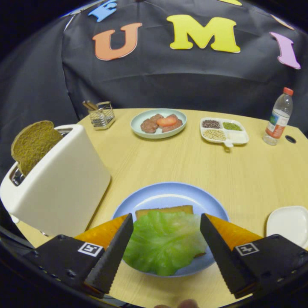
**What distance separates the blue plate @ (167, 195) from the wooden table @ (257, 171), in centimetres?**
24.9 centimetres

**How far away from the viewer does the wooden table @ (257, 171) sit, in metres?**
0.285 metres

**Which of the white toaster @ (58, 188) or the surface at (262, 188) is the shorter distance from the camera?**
the white toaster @ (58, 188)

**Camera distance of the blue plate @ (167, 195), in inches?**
10.3 inches

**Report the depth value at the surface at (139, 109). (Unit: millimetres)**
666 millimetres

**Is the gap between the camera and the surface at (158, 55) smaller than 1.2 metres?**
yes

